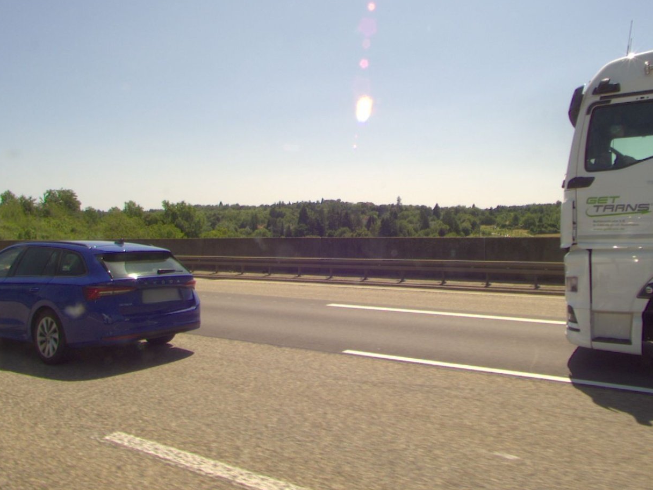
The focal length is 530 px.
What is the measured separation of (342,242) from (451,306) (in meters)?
7.56

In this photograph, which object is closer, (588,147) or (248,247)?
(588,147)

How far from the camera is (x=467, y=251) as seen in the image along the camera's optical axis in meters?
16.2

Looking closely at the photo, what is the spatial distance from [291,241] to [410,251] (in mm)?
4915

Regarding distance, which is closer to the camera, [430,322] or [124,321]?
[124,321]

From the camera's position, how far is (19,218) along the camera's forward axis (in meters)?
73.7

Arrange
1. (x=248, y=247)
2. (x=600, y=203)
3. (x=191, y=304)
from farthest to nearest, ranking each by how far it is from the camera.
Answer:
1. (x=248, y=247)
2. (x=191, y=304)
3. (x=600, y=203)

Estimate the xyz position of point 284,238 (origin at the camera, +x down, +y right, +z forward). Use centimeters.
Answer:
(-24, -157, 2005)

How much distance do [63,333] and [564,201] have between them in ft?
19.8

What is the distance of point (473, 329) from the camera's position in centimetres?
868

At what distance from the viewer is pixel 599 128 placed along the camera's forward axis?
5.90 meters

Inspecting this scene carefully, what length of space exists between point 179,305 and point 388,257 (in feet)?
38.8

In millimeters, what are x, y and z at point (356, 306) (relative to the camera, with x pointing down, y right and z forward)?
(1347, 692, 12038)

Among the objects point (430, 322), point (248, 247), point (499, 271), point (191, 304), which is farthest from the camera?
point (248, 247)

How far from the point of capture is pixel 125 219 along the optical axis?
80616mm

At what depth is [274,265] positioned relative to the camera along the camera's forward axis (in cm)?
1889

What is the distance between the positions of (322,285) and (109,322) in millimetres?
10640

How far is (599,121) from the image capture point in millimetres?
5918

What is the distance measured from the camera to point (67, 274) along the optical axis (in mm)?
6444

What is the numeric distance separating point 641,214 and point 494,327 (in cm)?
354

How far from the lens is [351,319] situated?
9.76m

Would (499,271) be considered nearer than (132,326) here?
No

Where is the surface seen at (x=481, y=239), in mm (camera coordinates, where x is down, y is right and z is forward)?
(-178, 4731, 15906)
